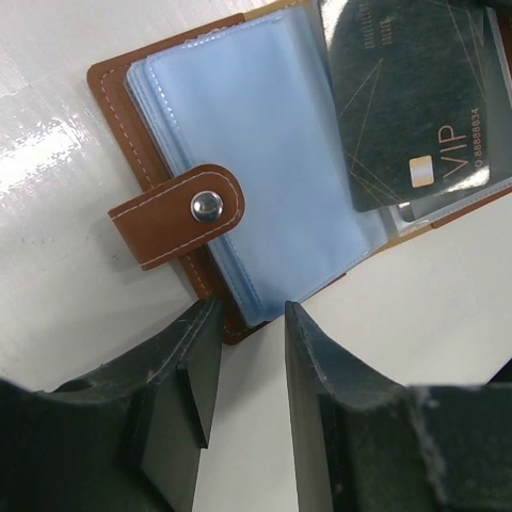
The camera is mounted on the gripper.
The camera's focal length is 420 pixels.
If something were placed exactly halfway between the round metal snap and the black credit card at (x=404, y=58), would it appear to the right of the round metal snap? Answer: Yes.
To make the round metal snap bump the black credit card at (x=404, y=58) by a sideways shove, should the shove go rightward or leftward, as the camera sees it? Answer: Rightward.
